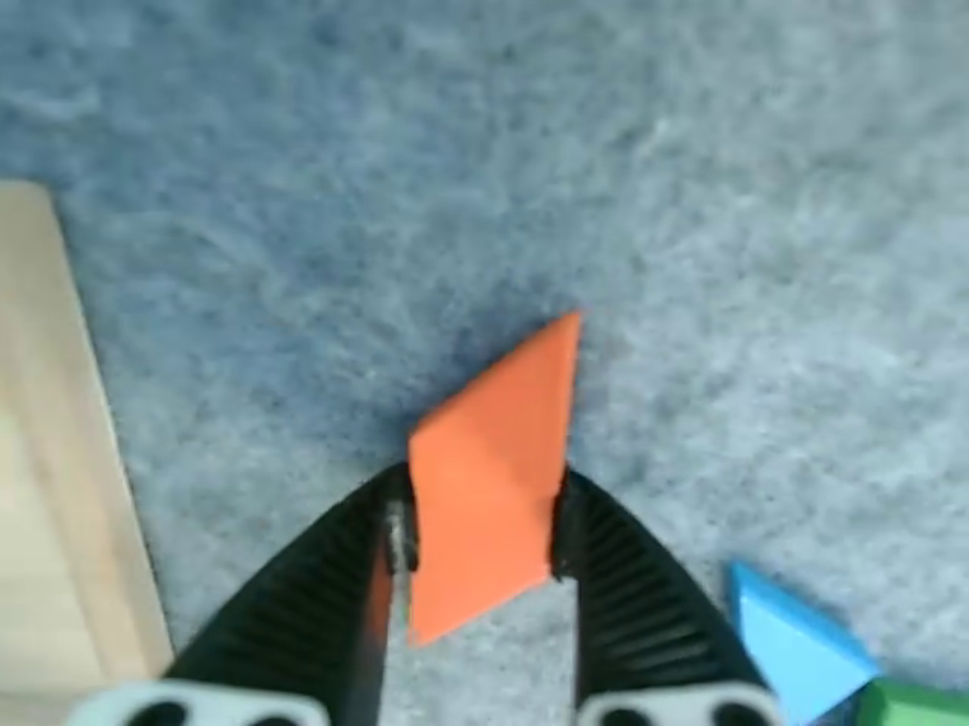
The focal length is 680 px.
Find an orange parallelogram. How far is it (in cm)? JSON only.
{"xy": [509, 410], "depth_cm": 10.6}
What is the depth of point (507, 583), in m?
0.118
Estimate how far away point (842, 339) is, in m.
0.107
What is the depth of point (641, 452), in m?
0.118
